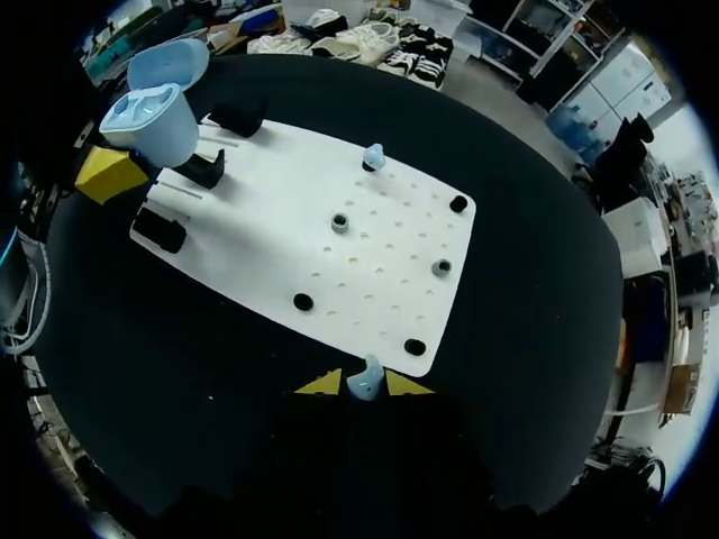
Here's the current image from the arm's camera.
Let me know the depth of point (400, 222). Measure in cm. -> Maybe 17.6 centimetres.
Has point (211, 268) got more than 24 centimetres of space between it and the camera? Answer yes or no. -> no
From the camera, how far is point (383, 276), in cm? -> About 16.6 centimetres from the camera.
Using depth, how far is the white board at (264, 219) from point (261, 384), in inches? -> About 4.8 inches.
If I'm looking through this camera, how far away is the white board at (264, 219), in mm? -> Around 161 millimetres.
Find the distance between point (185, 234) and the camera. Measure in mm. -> Somewhere near 146 millimetres.
